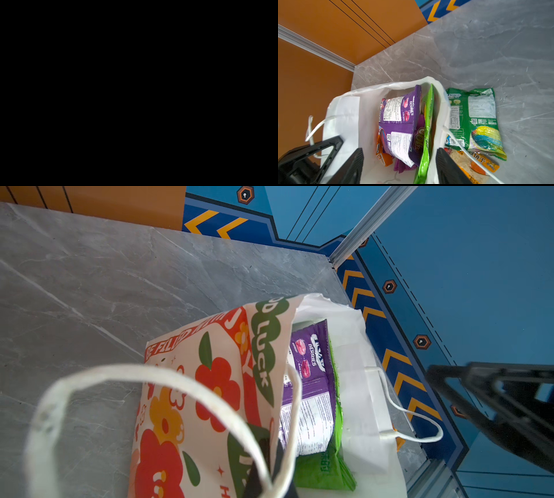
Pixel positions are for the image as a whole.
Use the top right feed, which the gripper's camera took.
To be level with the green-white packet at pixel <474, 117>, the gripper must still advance 164 millimetres.
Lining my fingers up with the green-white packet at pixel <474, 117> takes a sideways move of 193 millimetres right.
